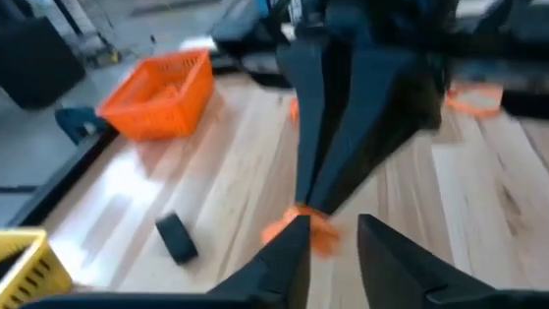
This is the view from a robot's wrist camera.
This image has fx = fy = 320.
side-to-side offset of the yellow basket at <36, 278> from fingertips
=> left by 217 mm
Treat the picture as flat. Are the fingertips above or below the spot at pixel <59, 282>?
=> above
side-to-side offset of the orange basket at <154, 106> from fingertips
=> left by 192 mm
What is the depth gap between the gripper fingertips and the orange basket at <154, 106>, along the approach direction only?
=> ~279 mm
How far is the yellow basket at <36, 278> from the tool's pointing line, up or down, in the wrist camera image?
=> down by 101 mm
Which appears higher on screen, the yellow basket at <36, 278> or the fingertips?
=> the fingertips
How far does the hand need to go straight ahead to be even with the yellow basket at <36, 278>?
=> ~101 mm
